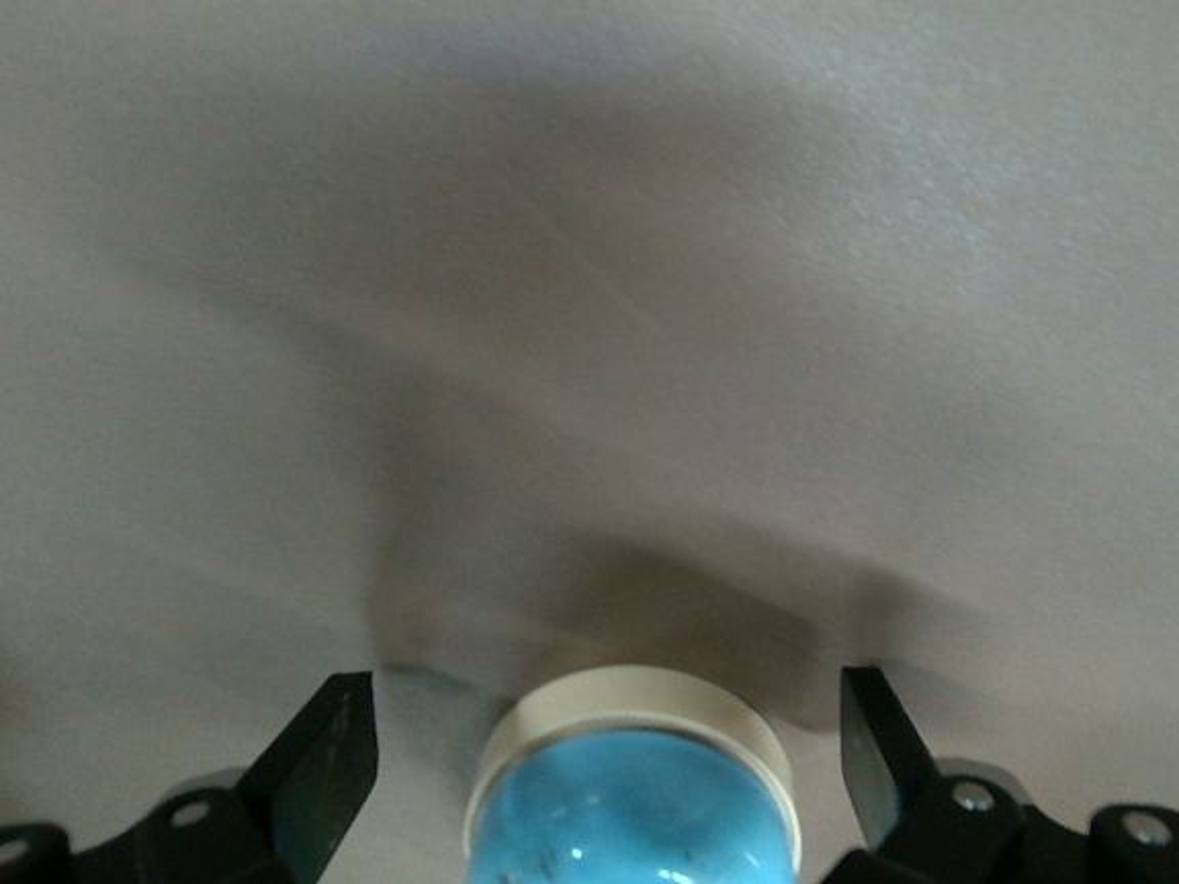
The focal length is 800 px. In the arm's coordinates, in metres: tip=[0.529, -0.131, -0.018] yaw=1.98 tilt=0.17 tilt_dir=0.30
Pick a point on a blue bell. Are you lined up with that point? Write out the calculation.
Blue bell: at (633, 805)
Going straight down, the gripper lands at: (607, 684)
Gap right in the picture ≈ 0.007 m
Gap up in the picture ≈ 0.004 m
Picture right, in the arm's axes = (cos(yaw), sin(yaw)) = (cos(1.98), sin(1.98)) = (-0.398, 0.917)
Picture up, in the arm's axes = (-sin(yaw), cos(yaw)) = (-0.917, -0.398)
Move = gap right × picture right + gap up × picture up = 0.007 × (-0.398, 0.917) + 0.004 × (-0.917, -0.398) = (-0.006, 0.005) m
Target = tip + move = (0.529, -0.131) + (-0.006, 0.005) = (0.523, -0.126) m
Distance to move = √((-0.006)² + 0.005²) = 0.008 m
Lined up (within 0.02 m)? 0.008 < 0.02, so yes
